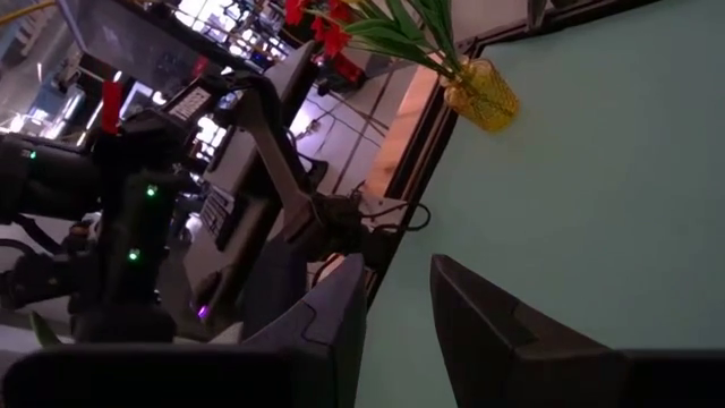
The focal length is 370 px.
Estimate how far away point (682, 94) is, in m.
0.331
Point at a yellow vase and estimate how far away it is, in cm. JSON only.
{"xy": [479, 96], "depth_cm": 46.2}
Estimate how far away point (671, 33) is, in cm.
36.3
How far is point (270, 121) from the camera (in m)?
0.551
